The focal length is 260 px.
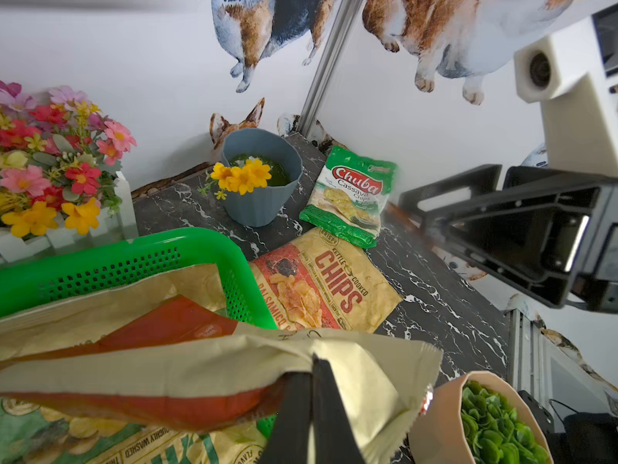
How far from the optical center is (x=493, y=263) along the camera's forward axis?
15.7 cm

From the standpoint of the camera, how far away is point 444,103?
556 millimetres

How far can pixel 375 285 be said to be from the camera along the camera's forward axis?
514 millimetres

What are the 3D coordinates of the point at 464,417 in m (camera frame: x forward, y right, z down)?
(0.318, 0.192, 0.213)

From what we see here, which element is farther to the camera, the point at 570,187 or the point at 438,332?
the point at 438,332

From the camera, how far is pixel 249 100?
53.7 centimetres

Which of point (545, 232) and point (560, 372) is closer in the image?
point (545, 232)

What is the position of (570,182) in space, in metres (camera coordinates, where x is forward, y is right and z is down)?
(0.136, 0.140, -0.025)

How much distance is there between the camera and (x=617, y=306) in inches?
5.60

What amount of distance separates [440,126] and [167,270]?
1.995ft

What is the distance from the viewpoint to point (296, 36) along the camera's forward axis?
516 mm

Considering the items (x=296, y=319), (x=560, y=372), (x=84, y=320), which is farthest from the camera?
(x=560, y=372)

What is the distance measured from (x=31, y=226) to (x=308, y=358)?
292 millimetres

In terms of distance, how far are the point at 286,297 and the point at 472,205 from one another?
30.4cm

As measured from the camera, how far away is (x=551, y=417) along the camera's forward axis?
0.497m

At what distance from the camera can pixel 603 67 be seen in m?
0.136

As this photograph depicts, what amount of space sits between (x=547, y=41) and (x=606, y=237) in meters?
0.105

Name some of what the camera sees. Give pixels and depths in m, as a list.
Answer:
- blue-grey pot (259,201): 0.421 m
